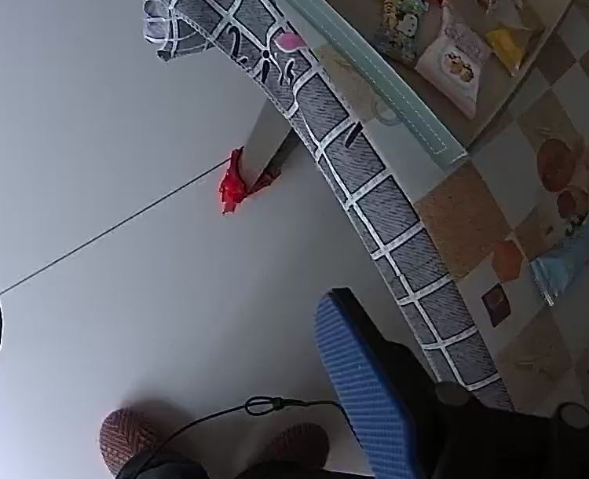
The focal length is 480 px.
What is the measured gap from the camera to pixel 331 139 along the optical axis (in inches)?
12.68

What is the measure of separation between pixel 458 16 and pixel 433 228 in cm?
15.9

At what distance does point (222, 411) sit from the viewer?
0.777m

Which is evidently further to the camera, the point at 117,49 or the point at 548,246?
the point at 117,49

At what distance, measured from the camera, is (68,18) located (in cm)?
80.2

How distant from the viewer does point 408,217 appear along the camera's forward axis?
0.315 m

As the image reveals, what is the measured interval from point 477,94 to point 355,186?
11.7 cm

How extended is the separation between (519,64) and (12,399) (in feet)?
2.757

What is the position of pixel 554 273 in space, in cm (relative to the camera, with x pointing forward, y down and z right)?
(32.6, 3.1, 19.8)

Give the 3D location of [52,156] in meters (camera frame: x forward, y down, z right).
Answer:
(0.760, -0.141, -0.420)

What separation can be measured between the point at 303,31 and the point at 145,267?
22.24 inches

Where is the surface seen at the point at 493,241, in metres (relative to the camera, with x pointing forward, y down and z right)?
(0.325, 0.006, 0.143)

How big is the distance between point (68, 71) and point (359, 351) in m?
0.878

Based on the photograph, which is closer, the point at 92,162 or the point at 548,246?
the point at 548,246

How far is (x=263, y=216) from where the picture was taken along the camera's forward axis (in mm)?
838

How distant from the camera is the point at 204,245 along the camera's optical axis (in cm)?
80.6

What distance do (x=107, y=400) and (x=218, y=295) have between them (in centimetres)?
25.8

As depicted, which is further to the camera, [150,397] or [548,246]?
[150,397]

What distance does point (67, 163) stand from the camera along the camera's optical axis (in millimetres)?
766

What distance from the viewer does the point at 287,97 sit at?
34.8cm

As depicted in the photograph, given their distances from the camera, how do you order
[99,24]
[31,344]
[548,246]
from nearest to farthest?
[548,246] < [31,344] < [99,24]

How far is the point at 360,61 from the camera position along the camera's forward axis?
301mm

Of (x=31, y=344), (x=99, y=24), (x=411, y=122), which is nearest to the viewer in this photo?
(x=411, y=122)
